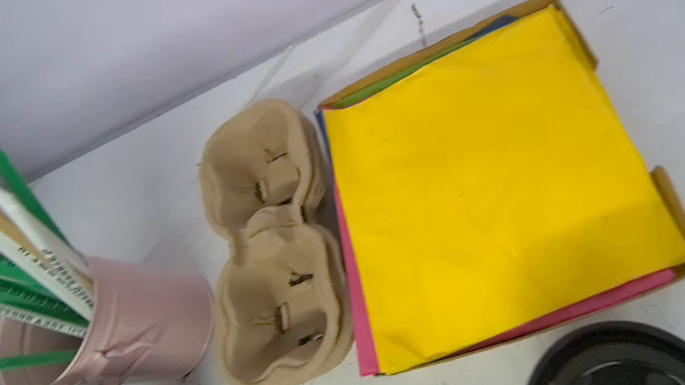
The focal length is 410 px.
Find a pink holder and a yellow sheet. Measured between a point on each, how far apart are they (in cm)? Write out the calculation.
Pink holder: pixel (152, 324), depth: about 31.4 cm
Yellow sheet: pixel (505, 209), depth: about 27.3 cm
Offset in the image plane: about 27.7 cm
Depth offset = 31.4 - 27.3 = 4.1 cm
Total distance = sqrt(offset in the image plane^2 + depth offset^2) = sqrt(27.7^2 + 4.1^2) = 28.0 cm
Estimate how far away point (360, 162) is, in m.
0.32
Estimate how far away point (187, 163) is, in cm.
45.0
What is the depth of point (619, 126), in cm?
27.0
